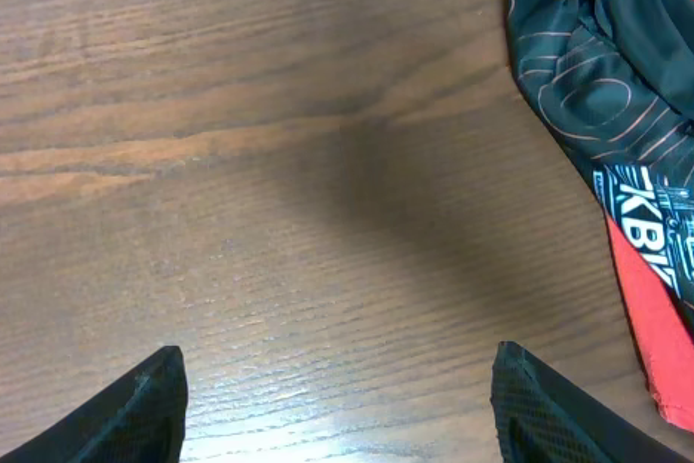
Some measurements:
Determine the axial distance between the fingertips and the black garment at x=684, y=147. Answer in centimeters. around 16.8 centimetres
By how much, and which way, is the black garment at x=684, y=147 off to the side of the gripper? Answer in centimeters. right 18.0 centimetres
